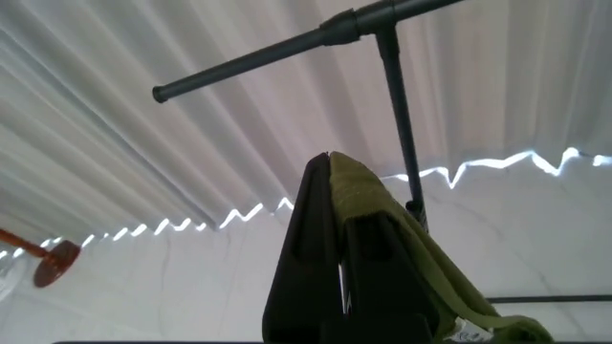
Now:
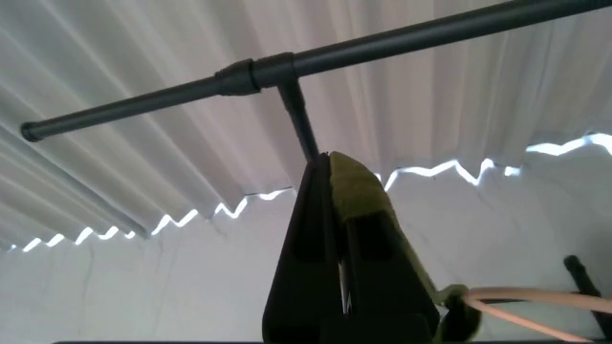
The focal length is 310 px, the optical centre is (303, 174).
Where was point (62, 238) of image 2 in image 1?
[145, 228]
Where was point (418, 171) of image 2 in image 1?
[489, 163]
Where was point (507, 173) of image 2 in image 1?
[596, 163]
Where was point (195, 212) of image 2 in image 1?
[260, 206]
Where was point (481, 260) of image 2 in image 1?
[568, 255]
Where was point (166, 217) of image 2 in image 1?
[234, 211]
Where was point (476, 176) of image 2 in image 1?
[557, 167]
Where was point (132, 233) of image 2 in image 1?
[203, 225]
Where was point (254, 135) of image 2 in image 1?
[319, 127]
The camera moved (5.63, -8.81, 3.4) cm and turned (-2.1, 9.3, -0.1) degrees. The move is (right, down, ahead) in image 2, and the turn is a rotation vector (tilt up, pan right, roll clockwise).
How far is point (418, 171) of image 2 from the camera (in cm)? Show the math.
Same point in image 1: (489, 163)
Lens distortion: small
Corrected for the turn = (489, 163) rotated by (2.1, -9.3, 0.1) degrees = (426, 153)
Parallax in y = 153 - 171 = -18 px
Pixels from centre = 153 - 174 = -21 px
Depth = (focal length * move down - pixels from centre * move ahead) / parallax = (310 * (-8.81) - (-21) * 3.4) / (-18) = (-2731.1 - (-71.4)) / (-18) = -2659.7 / (-18) = 147.8 cm
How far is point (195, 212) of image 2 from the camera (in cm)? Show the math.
Same point in image 1: (260, 206)
Lens distortion: small
Corrected for the turn = (260, 206) rotated by (2.1, -9.3, 0.1) degrees = (207, 195)
Parallax in y = 195 - 212 = -17 px
Pixels from centre = 195 - 174 = 21 px
Depth = (focal length * move down - pixels from centre * move ahead) / parallax = (310 * (-8.81) - 21 * 3.4) / (-17) = (-2731.1 - 71.4) / (-17) = -2802.5 / (-17) = 164.9 cm
